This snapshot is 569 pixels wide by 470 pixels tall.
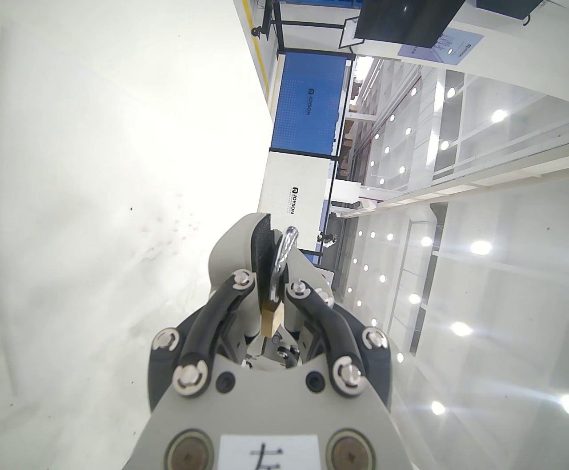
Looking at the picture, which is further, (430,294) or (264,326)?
(430,294)

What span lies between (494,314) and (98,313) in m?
4.906

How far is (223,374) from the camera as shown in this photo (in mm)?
63

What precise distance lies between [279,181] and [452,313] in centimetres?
407.8

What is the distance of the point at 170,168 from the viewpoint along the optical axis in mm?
207

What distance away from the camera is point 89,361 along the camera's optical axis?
0.159 m

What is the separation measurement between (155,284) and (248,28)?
8.293 feet

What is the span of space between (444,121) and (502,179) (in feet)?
5.742

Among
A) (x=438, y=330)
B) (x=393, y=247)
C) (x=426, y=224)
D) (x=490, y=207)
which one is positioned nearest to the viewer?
(x=490, y=207)

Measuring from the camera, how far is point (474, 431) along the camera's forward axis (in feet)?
9.838

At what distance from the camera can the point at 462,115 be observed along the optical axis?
3.890 m

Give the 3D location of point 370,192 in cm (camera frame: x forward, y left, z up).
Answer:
(557.7, -248.9, 113.5)

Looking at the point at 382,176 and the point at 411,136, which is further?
the point at 382,176

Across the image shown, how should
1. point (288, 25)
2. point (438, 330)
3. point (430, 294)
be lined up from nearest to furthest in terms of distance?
point (288, 25) < point (438, 330) < point (430, 294)

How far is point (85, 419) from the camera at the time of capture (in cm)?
16.2

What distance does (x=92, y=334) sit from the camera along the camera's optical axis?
157 millimetres

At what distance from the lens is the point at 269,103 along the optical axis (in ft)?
9.825

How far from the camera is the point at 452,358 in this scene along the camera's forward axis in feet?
12.105

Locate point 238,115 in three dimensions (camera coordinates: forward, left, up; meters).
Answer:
(0.350, 0.063, 0.199)

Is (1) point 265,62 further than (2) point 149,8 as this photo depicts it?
Yes

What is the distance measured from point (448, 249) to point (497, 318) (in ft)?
4.899

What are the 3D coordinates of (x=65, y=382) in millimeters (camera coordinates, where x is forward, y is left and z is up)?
(139, 154, -107)

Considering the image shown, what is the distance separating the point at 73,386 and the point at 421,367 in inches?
230.02
